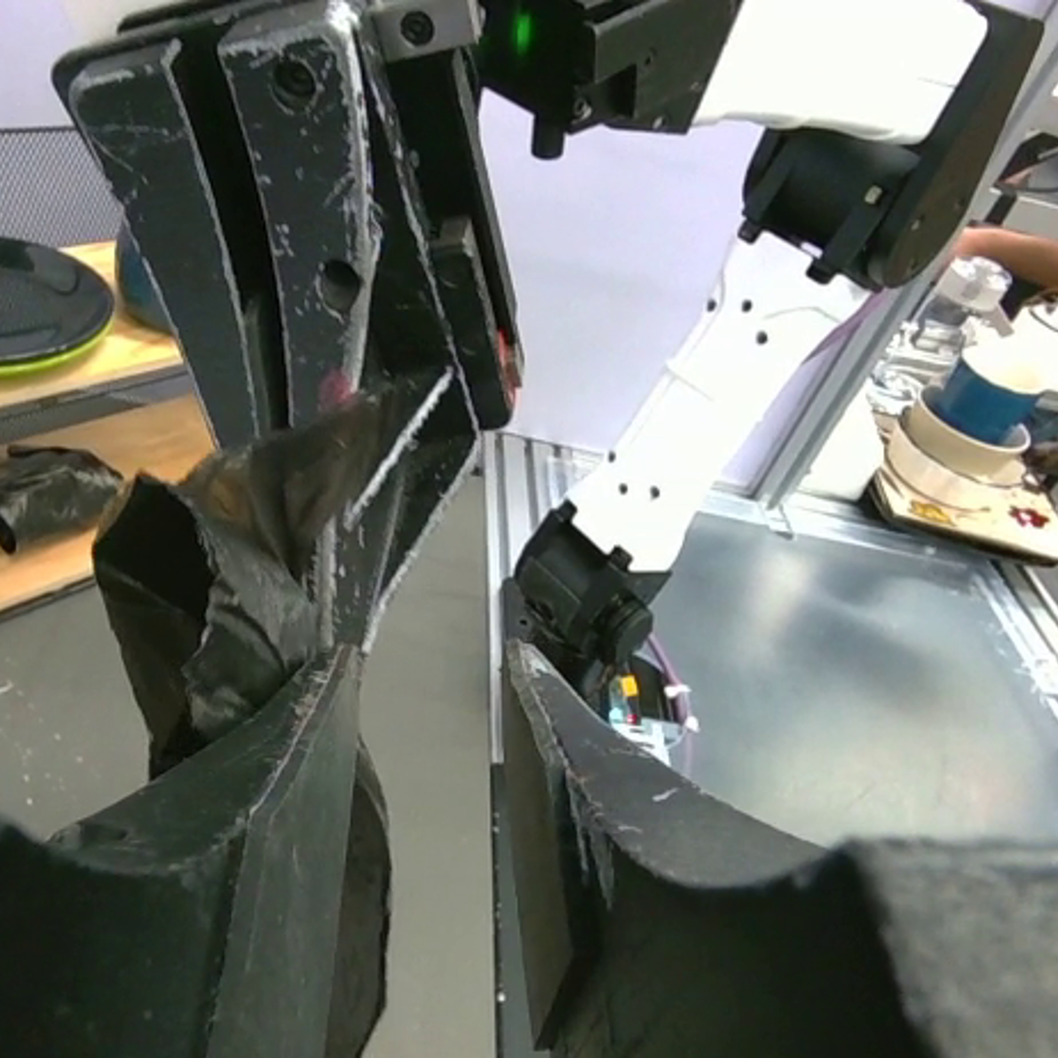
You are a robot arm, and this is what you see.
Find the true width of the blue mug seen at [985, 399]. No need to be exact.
Probably around 8 cm.
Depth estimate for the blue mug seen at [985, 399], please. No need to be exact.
87 cm, roughly.
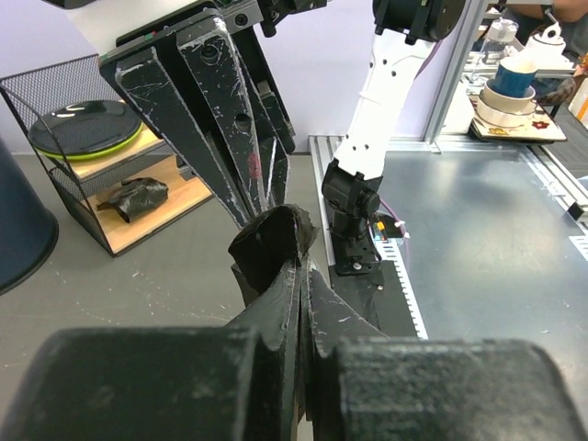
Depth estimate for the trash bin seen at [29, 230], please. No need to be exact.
55 cm, roughly.
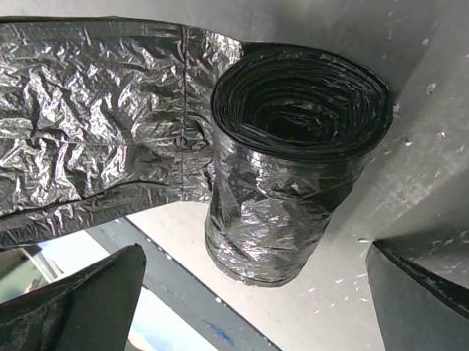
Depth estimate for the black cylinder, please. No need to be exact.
10 cm, roughly.
